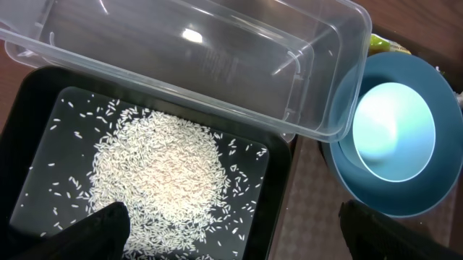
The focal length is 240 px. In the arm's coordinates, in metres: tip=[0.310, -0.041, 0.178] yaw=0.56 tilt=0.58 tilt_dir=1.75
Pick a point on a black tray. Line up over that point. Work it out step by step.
Black tray: at (44, 84)
Spot straight below the gripper: (194, 171)
Offset right in the image ≈ -0.151 m
Offset up in the image ≈ 0.088 m
Image right, in the arm's axes = (cos(yaw), sin(yaw)) = (cos(0.56), sin(0.56)) = (0.847, 0.531)
Image up, in the arm's axes = (-sin(yaw), cos(yaw)) = (-0.531, 0.847)
Move = offset right * image right + offset up * image up = -0.151 * (0.847, 0.531) + 0.088 * (-0.531, 0.847) = (-0.175, -0.006) m
Target = tip + move = (0.310, -0.041) + (-0.175, -0.006) = (0.135, -0.047) m
Distance to move = sqrt((-0.175)^2 + (-0.006)^2) = 0.175 m
Lined up before the move (within 0.02 m)? 0.175 >= 0.02, so no
